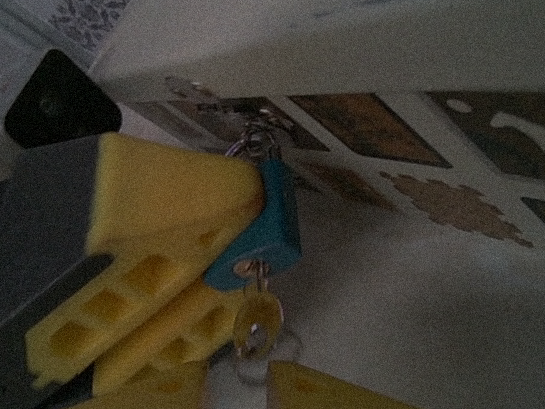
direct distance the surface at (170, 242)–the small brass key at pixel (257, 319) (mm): 29
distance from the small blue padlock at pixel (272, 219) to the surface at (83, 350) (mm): 52
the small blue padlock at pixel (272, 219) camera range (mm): 102
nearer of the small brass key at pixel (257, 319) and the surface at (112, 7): small brass key at pixel (257, 319)
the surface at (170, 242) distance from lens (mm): 96
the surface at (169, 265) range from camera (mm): 102
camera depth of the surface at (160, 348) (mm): 115
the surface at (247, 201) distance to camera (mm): 102
